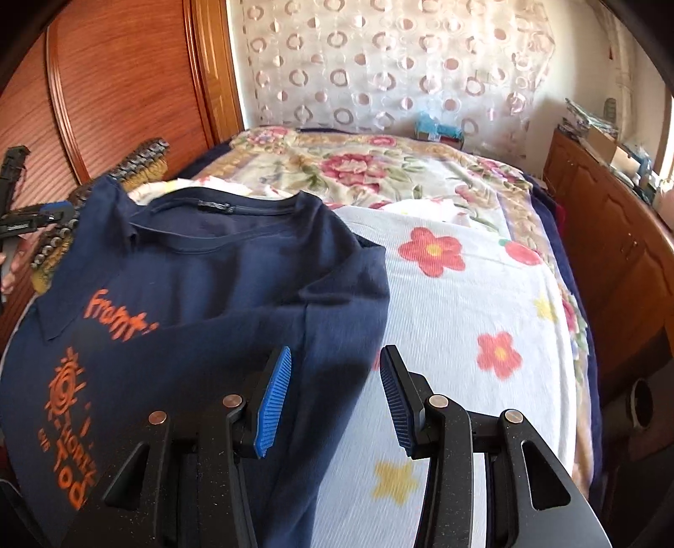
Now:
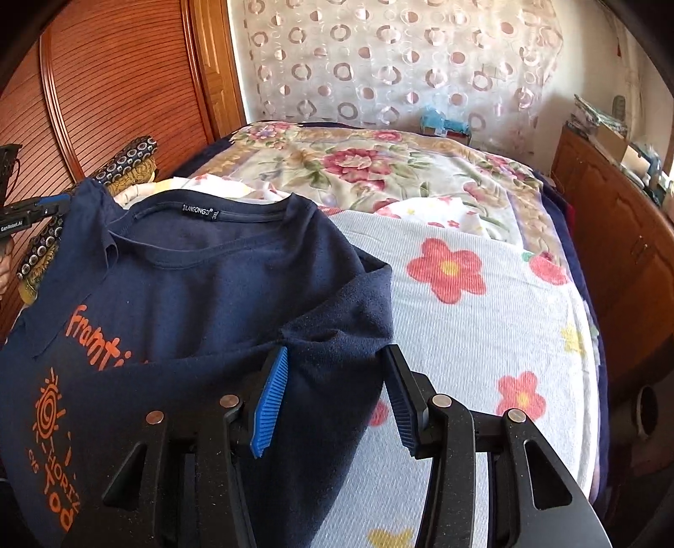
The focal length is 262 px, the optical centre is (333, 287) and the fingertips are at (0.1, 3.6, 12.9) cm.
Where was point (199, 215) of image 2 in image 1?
[214, 209]
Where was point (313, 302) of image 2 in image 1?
[325, 274]
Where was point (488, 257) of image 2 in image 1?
[468, 242]
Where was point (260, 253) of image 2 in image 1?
[275, 239]
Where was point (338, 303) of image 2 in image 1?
[342, 272]
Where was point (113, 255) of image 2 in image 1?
[133, 243]
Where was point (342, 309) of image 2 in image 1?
[348, 277]
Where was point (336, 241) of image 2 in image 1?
[339, 229]
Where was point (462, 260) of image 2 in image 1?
[445, 244]
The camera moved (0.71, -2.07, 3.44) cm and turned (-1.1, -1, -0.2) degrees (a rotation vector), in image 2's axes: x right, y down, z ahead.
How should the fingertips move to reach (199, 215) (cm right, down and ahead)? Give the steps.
In image 1: (214, 209)
Lens distortion: too large to triangulate
Depth by eye ≈ 22.4 cm
Right of the camera ≈ -13.2 cm
Down from the camera ≈ -7.0 cm
From the fingertips = (right, down, depth) − fingertips = (-13.2, -7.0, 22.4) − (0.1, 3.6, 12.9) = (-13.3, -10.6, 9.5) cm
Would closing now pinch that exact spot? no
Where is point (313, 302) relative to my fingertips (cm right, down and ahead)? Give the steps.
In image 1: (325, 274)
Lens distortion: small
With the camera's turn undone = (325, 274) rotated by (1.1, 1, 0.2) degrees = (330, 269)
Disparity in y = 269 − 302 = -33 px
Pixels from centre = 269 − 287 = -18 px
Depth = (focal length × move down − pixels from centre × move ahead) ÷ disparity = (262 × (-2.07) − (-18) × 3.44) ÷ (-33) = (-542.34 − (-61.92)) ÷ (-33) = -480.42 ÷ (-33) = 14.6 cm
Right of the camera = (x − centre x) × depth ÷ focal length = (313 − 333) × 14.6 ÷ 262 = -1.1 cm
Down from the camera = (y − centre y) × depth ÷ focal length = (302 − 287) × 14.6 ÷ 262 = 0.8 cm
From the fingertips = (right, down, depth) − fingertips = (-1.1, 0.8, 14.6) − (0.1, 3.6, 12.9) = (-1.2, -2.8, 1.7) cm
Would closing now pinch that exact spot? no
